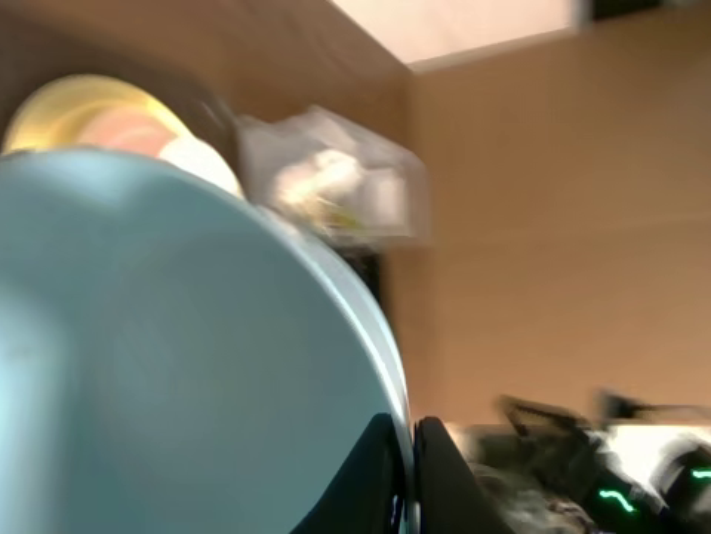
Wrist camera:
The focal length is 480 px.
[request] what depth is the spot at pixel column 479, row 261 at
No need to be exact.
[reply] Around 1020 millimetres
[request] Would you say the spot at pixel column 525, row 331 or the spot at pixel column 80, row 110 is farther from the camera?
[reply] The spot at pixel column 525, row 331
[request] Now find how far the spot at pixel column 476, row 107 is from the spot at pixel column 525, row 331. No need to be exact.
[reply] Around 489 millimetres
[request] Along the optical axis, what's the offset from the spot at pixel column 414, row 447 to the spot at pixel column 476, row 107? No need to be exact.
[reply] Around 928 millimetres
[request] Please determine how far apart the spot at pixel column 670, row 177 and the spot at pixel column 585, row 404 are. No need to be exact.
[reply] Around 479 millimetres
[request] Is the spot at pixel column 670, row 177 in excess of 700 millimetres from the lens? Return a boolean.
[reply] True
[request] From where this photo was taken, how far away is the spot at pixel column 585, row 404? No need to be exact.
[reply] Around 939 millimetres
